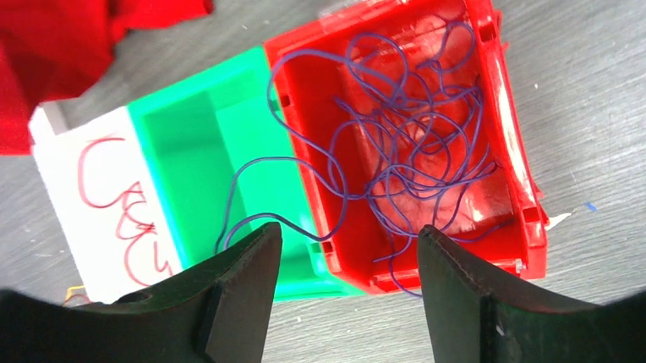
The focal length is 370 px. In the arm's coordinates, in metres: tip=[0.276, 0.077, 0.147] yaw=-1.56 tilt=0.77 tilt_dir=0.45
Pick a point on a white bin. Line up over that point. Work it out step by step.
White bin: at (63, 162)
Going straight down, the gripper lands at: (413, 183)
Gap right in the image ≈ -0.286 m
Gap up in the image ≈ 0.008 m
Image right, in the arm's axes = (cos(yaw), sin(yaw)) = (cos(-1.56), sin(-1.56)) = (0.011, -1.000)
Image up, in the arm's axes = (-sin(yaw), cos(yaw)) = (1.000, 0.011)
Move = gap right × image right + gap up × image up = -0.286 × (0.011, -1.000) + 0.008 × (1.000, 0.011) = (0.005, 0.286) m
Target = tip + move = (0.276, 0.077) + (0.005, 0.286) = (0.281, 0.363) m
Distance to move = √(0.005² + 0.286²) = 0.286 m
Lined up to begin with (within 0.02 m)? 0.286 ≥ 0.02, so no
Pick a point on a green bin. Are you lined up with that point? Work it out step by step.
Green bin: at (195, 149)
Going straight down, the gripper lands at: (413, 183)
Gap right in the image ≈ -0.170 m
Gap up in the image ≈ 0.020 m
Image right, in the arm's axes = (cos(yaw), sin(yaw)) = (cos(-1.56), sin(-1.56)) = (0.011, -1.000)
Image up, in the arm's axes = (-sin(yaw), cos(yaw)) = (1.000, 0.011)
Move = gap right × image right + gap up × image up = -0.170 × (0.011, -1.000) + 0.020 × (1.000, 0.011) = (0.018, 0.170) m
Target = tip + move = (0.276, 0.077) + (0.018, 0.170) = (0.294, 0.247) m
Distance to move = √(0.018² + 0.170²) = 0.171 m
Lined up (within 0.02 m)? 0.171 ≥ 0.02, so no
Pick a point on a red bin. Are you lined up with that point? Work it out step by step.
Red bin: at (516, 175)
Going straight down, the gripper lands at: (413, 183)
Gap right in the image ≈ 0.064 m
Gap up in the image ≈ 0.018 m
Image right, in the arm's axes = (cos(yaw), sin(yaw)) = (cos(-1.56), sin(-1.56)) = (0.011, -1.000)
Image up, in the arm's axes = (-sin(yaw), cos(yaw)) = (1.000, 0.011)
Move = gap right × image right + gap up × image up = 0.064 × (0.011, -1.000) + 0.018 × (1.000, 0.011) = (0.019, -0.064) m
Target = tip + move = (0.276, 0.077) + (0.019, -0.064) = (0.295, 0.013) m
Distance to move = √(0.019² + (-0.064)²) = 0.067 m
Lined up (within 0.02 m)? 0.067 ≥ 0.02, so no
